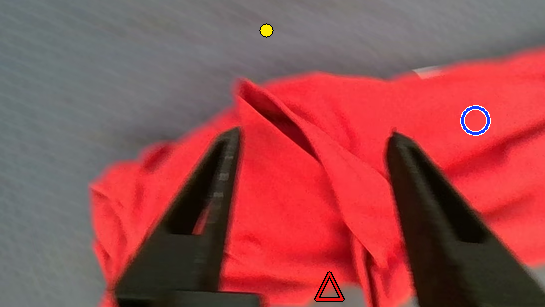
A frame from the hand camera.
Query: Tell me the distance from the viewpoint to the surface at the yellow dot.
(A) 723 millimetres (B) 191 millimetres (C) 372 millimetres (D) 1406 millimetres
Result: (B) 191 millimetres
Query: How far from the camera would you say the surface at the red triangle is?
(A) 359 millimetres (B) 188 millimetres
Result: (B) 188 millimetres
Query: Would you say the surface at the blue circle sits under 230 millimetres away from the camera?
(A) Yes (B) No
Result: (A) Yes
